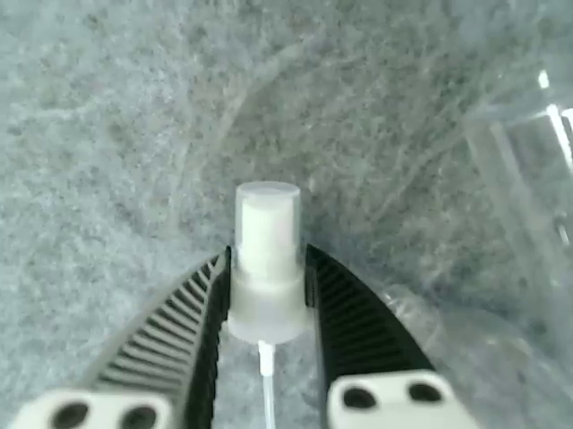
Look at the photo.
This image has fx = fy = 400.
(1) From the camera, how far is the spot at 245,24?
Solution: Its depth is about 123 millimetres.
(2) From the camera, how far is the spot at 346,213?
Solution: Its depth is about 130 millimetres.
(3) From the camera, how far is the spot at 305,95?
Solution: Its depth is about 125 millimetres.
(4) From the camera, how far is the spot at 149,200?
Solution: Its depth is about 133 millimetres.
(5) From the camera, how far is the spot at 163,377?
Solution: Its depth is about 82 millimetres.
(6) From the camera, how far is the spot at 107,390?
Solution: Its depth is about 78 millimetres.
